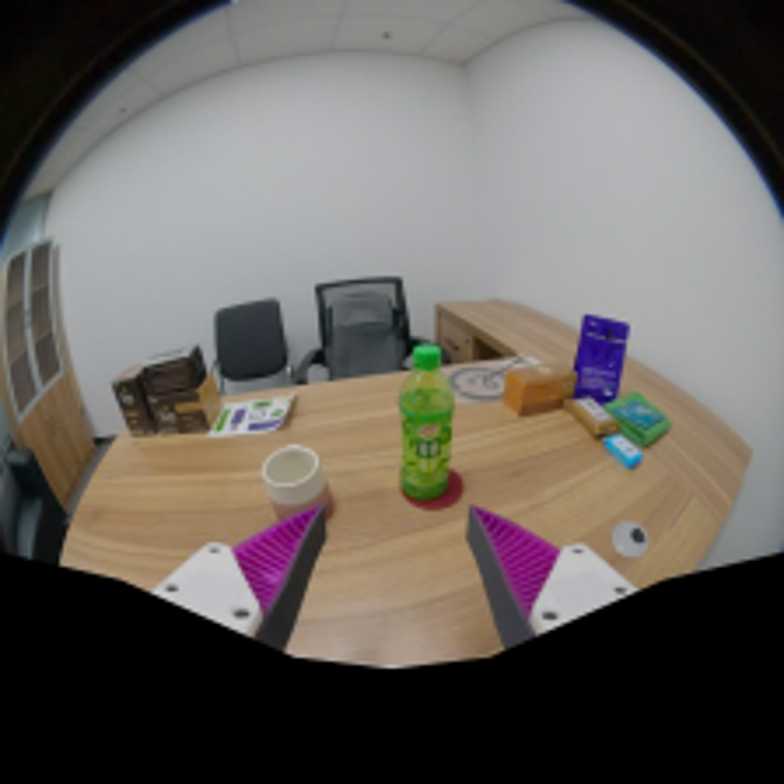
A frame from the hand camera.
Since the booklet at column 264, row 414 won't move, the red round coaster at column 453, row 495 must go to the left in the image to meet it.
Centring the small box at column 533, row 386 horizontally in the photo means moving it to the left.
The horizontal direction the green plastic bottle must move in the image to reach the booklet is left.
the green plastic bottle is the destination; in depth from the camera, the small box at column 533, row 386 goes closer
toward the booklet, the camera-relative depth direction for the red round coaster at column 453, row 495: farther
